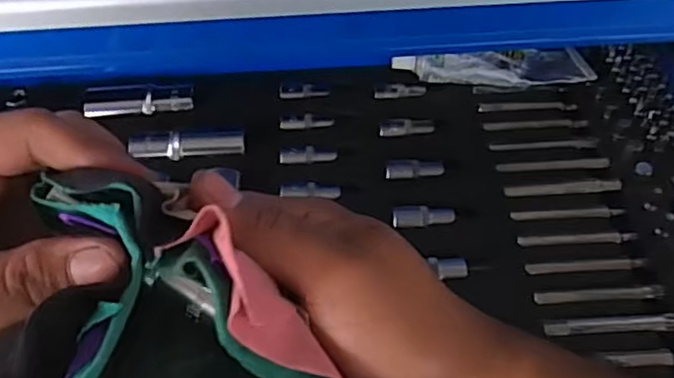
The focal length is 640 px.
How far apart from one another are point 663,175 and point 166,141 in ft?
1.055

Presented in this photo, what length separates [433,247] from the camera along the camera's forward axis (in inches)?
14.65

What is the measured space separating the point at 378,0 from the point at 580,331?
225 mm

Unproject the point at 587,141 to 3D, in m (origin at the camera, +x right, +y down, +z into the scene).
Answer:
(0.169, -0.032, 0.432)

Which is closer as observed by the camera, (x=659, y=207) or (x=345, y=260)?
(x=345, y=260)

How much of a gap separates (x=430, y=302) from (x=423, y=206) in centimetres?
18.0

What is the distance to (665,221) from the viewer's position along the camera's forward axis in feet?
1.234

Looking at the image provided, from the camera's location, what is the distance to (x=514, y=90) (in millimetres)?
462

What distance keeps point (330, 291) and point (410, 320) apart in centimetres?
2.8

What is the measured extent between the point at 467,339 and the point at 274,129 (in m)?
0.260

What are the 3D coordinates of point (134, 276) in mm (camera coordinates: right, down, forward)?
(-63, 27, 198)

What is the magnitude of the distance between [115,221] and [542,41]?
0.368 m

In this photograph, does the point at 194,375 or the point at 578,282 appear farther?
the point at 578,282

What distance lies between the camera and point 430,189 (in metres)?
0.403

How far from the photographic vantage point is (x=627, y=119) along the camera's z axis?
42.3 centimetres

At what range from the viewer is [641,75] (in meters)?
0.442

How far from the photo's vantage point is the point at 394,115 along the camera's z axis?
44.8 cm

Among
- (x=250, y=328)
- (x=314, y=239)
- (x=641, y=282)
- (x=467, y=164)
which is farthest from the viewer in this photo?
(x=467, y=164)

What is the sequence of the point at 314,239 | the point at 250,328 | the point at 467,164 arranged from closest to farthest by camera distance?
the point at 250,328 < the point at 314,239 < the point at 467,164

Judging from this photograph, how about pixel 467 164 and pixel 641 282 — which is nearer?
pixel 641 282

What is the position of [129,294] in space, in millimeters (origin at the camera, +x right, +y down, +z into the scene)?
(-63, 32, 195)

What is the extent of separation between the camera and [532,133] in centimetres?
43.3

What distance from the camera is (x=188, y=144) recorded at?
42.7 centimetres
